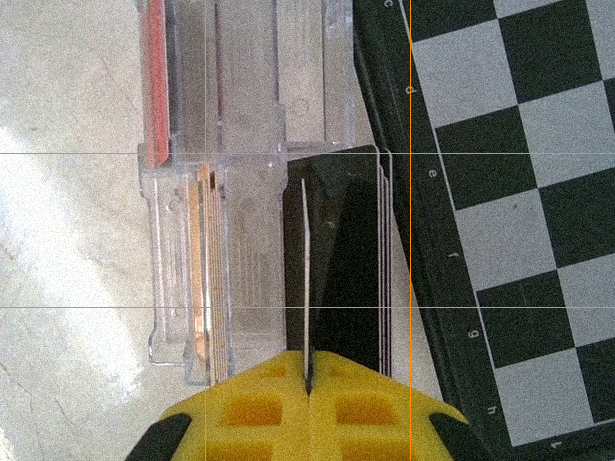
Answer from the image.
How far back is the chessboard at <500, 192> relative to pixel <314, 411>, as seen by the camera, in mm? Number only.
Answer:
110
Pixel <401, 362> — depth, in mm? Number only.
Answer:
221
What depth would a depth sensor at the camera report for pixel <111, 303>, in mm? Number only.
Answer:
220
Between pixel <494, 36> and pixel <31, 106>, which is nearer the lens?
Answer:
pixel <494, 36>
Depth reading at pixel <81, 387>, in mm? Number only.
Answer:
224
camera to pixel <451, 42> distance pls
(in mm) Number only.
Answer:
170
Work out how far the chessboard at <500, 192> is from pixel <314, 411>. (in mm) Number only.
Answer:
150
